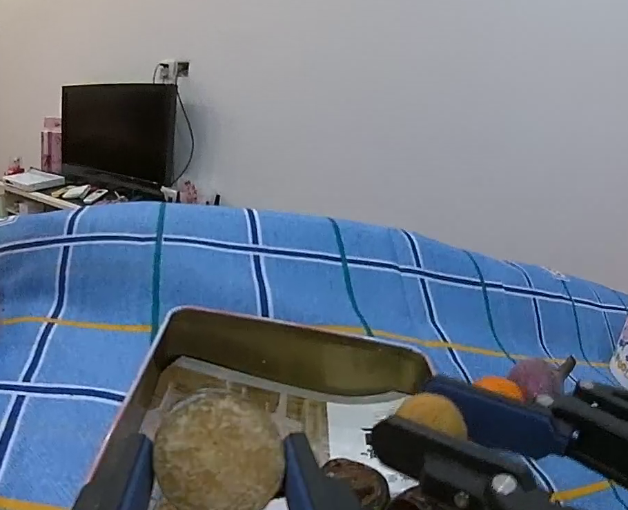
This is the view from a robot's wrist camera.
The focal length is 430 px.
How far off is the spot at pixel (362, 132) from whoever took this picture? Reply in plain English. Looking through the camera, the spot at pixel (362, 132) is about 1.428 metres away.
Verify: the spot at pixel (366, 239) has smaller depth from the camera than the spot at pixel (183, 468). No
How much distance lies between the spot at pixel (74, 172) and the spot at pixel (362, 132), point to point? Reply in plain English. The spot at pixel (362, 132) lies at a distance from the spot at pixel (74, 172) of about 1.416 metres.
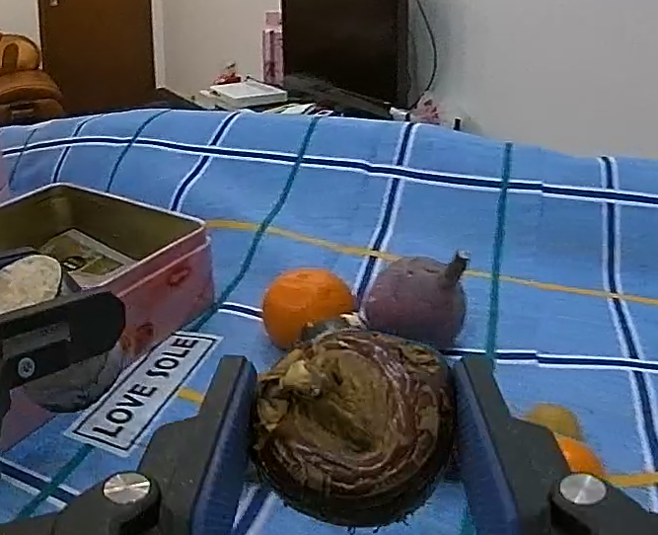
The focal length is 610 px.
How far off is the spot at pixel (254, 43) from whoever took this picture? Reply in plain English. Looking through the camera, the spot at pixel (254, 43) is about 2.902 metres away.
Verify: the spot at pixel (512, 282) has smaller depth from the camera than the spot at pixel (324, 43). Yes
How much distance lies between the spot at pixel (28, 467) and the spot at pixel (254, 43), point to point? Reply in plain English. The spot at pixel (254, 43) lies at a distance from the spot at pixel (28, 467) of about 2.950 metres.
